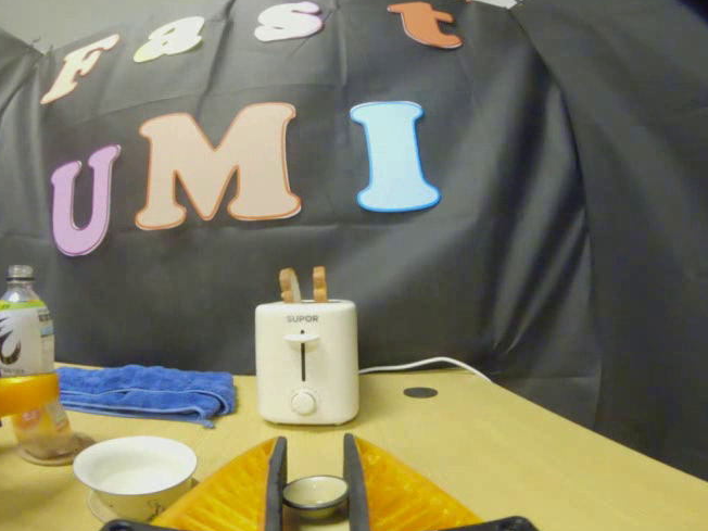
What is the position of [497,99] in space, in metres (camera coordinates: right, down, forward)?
(0.393, -0.510, 0.775)

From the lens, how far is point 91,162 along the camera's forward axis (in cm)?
72.2

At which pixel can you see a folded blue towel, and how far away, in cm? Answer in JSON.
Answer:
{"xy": [146, 391], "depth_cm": 41.9}

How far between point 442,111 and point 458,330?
60.3 centimetres

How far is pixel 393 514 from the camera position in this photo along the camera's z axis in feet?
0.243

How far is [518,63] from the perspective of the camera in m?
0.788

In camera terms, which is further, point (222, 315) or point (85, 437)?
point (222, 315)

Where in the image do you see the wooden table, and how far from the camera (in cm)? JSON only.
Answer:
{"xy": [546, 465], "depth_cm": 25.6}

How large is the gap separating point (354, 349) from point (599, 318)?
665 millimetres

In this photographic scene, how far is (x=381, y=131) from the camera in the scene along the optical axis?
769 mm

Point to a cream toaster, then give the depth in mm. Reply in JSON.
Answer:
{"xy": [306, 356], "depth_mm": 410}

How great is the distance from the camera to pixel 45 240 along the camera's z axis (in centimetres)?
71.1

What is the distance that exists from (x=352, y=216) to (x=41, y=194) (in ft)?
3.103

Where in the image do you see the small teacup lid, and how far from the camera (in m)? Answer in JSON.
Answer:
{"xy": [315, 493], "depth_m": 0.100}

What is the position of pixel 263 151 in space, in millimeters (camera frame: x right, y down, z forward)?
(-203, -305, 746)

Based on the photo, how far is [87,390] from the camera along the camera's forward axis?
1.284 feet

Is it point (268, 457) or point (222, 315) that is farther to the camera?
point (222, 315)

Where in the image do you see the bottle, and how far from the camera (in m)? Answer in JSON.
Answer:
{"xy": [21, 336], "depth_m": 0.199}

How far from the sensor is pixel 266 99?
758mm

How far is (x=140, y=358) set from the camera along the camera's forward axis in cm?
71.0

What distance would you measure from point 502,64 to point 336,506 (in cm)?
113.6

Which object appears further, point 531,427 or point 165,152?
point 165,152
